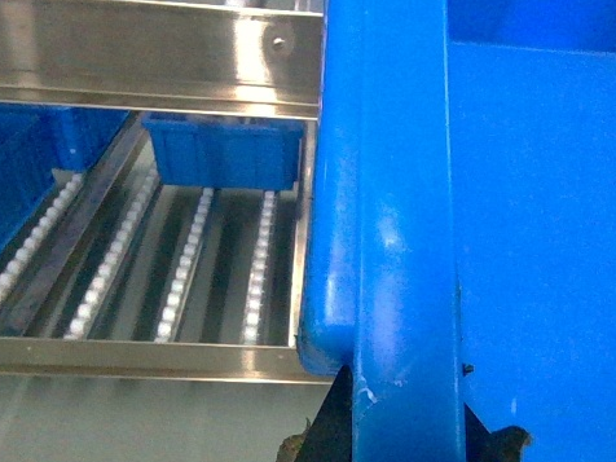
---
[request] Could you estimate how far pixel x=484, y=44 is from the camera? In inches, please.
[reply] 11.0 in
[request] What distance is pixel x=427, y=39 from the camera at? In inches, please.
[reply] 3.4 in
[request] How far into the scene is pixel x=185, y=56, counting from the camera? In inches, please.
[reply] 19.9 in
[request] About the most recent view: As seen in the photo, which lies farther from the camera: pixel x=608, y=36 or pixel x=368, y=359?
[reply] Pixel x=608, y=36
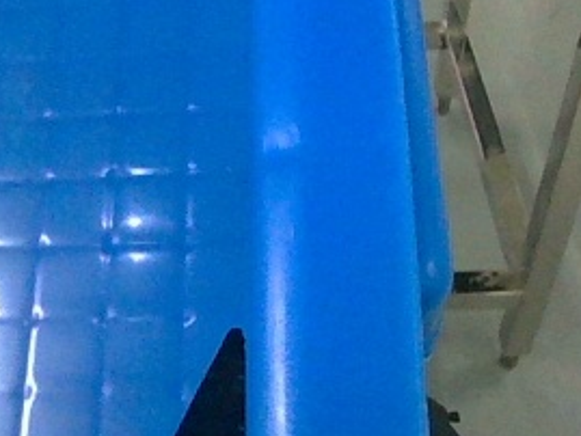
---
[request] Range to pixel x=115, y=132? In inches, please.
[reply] 10.4 in
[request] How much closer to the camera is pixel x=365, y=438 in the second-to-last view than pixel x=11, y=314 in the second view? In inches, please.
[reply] 7.0 in
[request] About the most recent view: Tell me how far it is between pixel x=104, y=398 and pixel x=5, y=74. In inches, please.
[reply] 4.3 in
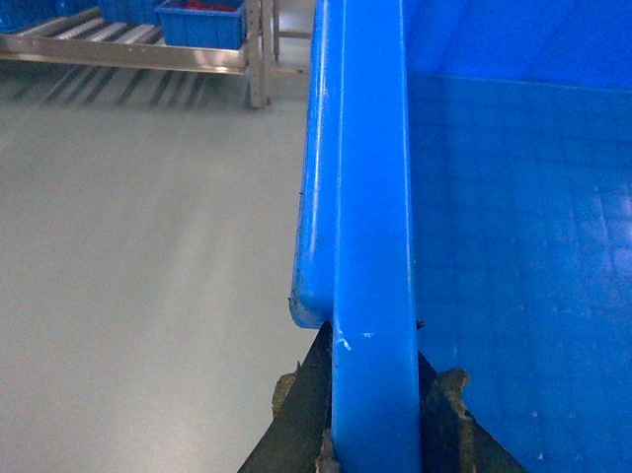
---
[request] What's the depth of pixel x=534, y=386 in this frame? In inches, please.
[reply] 8.9 in
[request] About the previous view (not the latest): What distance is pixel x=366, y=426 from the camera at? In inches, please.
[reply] 2.9 in
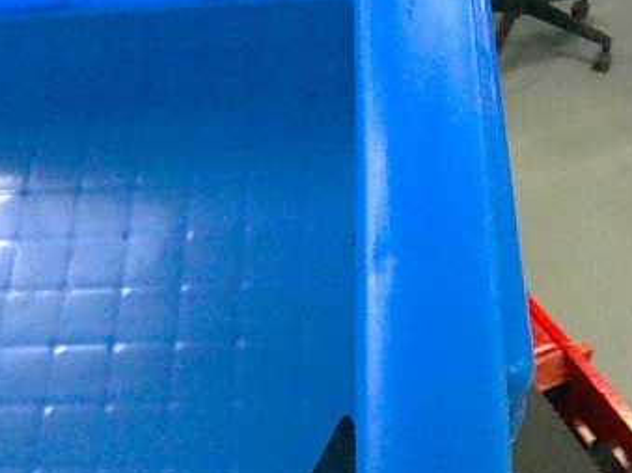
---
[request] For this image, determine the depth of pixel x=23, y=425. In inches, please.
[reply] 9.8 in
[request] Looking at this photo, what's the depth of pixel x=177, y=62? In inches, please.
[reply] 11.8 in
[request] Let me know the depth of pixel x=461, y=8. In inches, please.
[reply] 3.9 in
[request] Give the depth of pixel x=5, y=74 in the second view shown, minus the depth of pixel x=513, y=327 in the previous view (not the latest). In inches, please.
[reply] 1.4 in
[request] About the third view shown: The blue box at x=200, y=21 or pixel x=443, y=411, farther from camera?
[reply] The blue box at x=200, y=21
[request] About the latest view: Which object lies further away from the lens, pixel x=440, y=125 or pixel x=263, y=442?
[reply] Pixel x=263, y=442
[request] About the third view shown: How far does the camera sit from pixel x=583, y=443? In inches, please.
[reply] 8.5 in
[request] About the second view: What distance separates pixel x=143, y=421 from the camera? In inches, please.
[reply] 9.1 in
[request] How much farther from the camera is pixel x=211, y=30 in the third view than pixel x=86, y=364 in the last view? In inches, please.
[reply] 70.6 in
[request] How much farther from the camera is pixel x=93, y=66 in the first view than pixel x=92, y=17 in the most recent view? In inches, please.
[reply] 7.9 in
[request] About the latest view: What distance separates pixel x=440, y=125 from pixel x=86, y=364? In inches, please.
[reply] 7.9 in
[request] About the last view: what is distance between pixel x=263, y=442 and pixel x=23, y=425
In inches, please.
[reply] 3.3 in
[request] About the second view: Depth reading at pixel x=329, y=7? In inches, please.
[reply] 3.5 in
